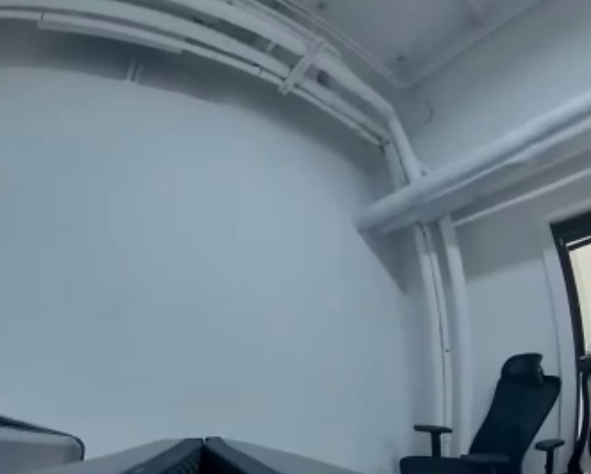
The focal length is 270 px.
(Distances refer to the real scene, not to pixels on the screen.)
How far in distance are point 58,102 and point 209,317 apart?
136.9 cm

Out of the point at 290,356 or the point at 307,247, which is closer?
the point at 290,356

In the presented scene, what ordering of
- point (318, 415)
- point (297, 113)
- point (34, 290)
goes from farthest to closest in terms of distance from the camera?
point (297, 113), point (318, 415), point (34, 290)

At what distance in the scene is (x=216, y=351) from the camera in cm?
105.4

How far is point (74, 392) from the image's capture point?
0.64 m

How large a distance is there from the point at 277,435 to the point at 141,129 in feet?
5.54

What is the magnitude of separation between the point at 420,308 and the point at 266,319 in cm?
125.5

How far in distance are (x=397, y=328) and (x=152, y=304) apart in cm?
164.6

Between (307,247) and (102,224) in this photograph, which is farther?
(307,247)

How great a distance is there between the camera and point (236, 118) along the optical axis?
67.42 inches

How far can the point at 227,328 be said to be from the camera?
1.13 m

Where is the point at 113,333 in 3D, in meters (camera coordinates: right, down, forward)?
(-0.682, 0.346, 0.823)

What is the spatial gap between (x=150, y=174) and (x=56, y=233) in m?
0.53

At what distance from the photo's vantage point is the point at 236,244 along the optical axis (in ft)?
4.37

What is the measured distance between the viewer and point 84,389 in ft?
2.20

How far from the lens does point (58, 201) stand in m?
0.88

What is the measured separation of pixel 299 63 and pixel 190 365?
1.74 meters

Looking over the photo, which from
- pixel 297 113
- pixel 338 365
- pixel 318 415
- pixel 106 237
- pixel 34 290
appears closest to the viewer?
pixel 34 290

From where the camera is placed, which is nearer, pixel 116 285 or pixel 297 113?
pixel 116 285

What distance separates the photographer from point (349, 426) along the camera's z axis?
133.7cm

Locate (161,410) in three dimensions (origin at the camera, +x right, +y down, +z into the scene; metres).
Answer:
(-0.494, 0.663, 0.812)

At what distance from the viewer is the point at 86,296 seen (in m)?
0.81

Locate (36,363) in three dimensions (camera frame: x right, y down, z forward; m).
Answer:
(-0.895, 0.409, 0.593)
